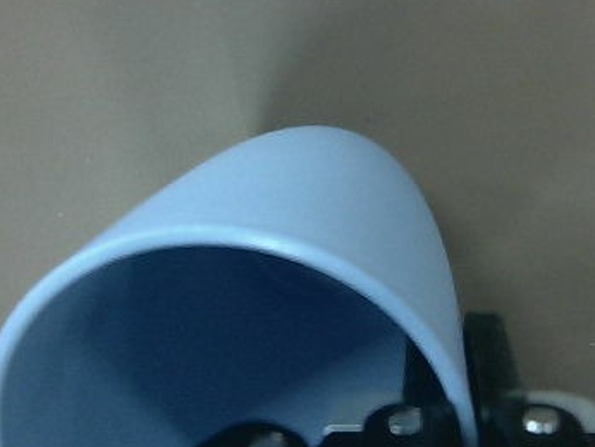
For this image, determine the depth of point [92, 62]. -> 230mm.
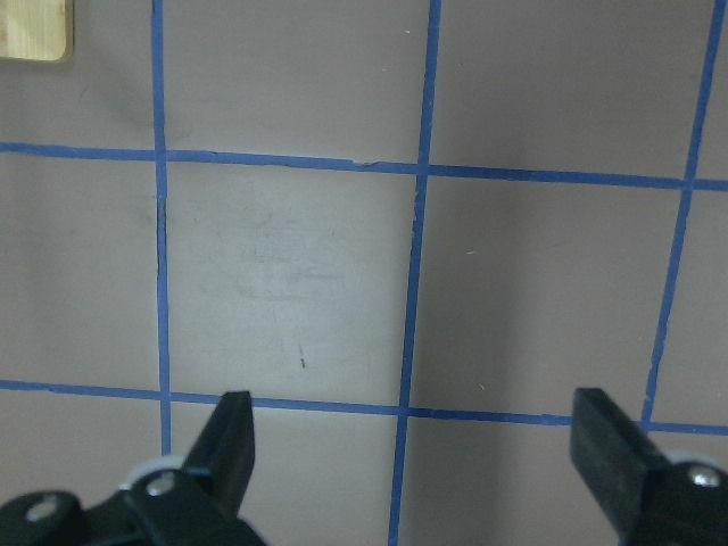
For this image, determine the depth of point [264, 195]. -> 489mm.
